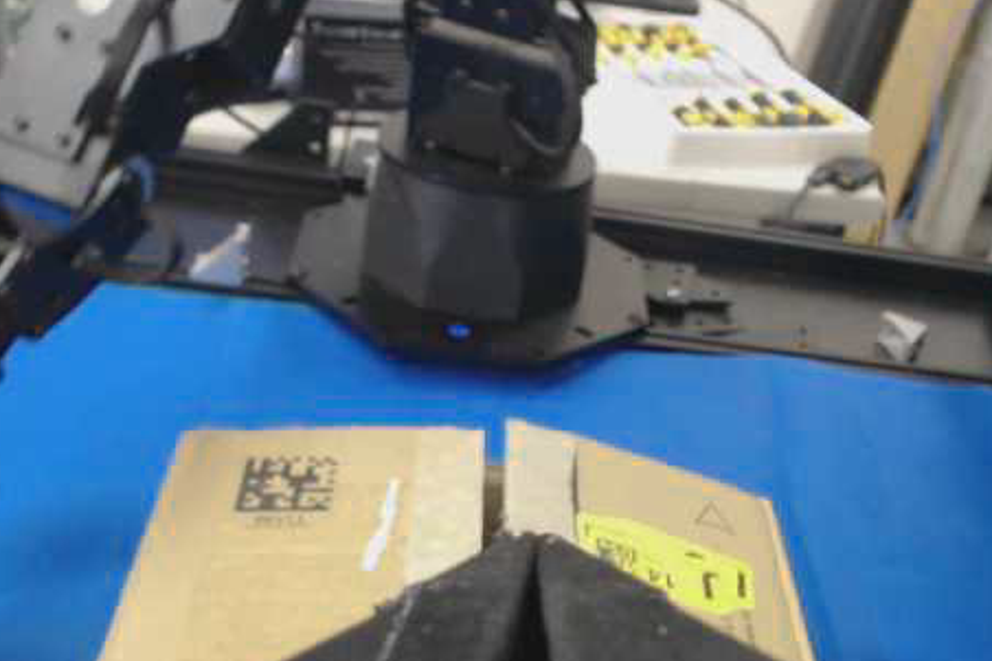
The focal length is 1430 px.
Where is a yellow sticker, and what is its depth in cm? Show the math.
Location: (696, 576)
Opposite edges: (578, 533), (755, 599)
Apparent span = √((755 - 578)² + (599 - 533)²) = 189 px
Physical span ≈ 6.1 cm
Distance = focal length · physical span / apparent span = 1430 · 6.1 / 189 = 46.2 cm
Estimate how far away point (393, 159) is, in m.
0.736
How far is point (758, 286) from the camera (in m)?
0.930
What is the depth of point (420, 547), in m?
0.438
